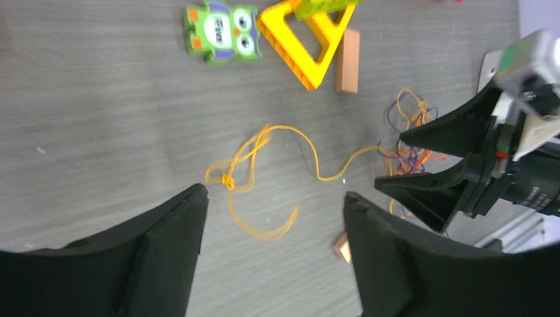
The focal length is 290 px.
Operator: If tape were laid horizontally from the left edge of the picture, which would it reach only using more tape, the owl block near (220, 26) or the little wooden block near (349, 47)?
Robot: the little wooden block
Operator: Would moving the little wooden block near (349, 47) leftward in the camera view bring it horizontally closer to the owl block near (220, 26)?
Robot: yes
